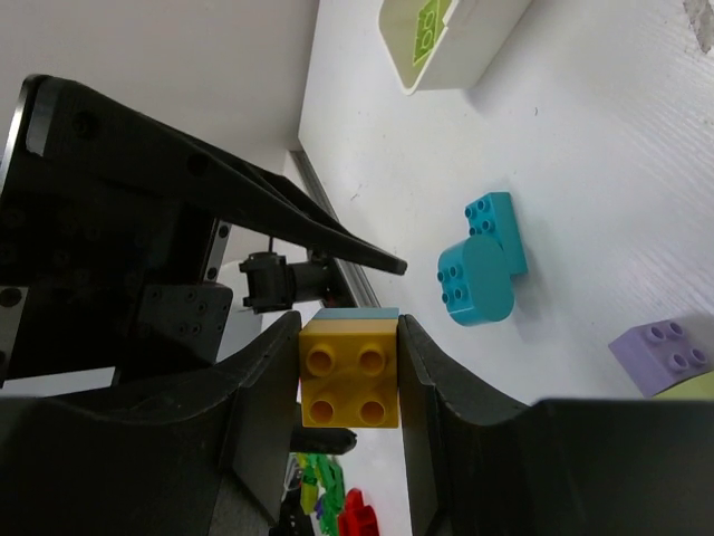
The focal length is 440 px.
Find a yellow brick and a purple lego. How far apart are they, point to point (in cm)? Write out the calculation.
Yellow brick: at (348, 356), depth ~ 13.4 cm
Purple lego: at (655, 352), depth ~ 21.5 cm
Difference in the image plane ~ 15.0 cm
Depth difference = 21.5 - 13.4 = 8.1 cm
Distance = sqrt(difference in the image plane**2 + depth difference**2) = sqrt(15.0**2 + 8.1**2) = 17.0 cm
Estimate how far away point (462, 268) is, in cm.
30.4
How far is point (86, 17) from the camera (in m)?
0.580
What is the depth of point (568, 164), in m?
0.285
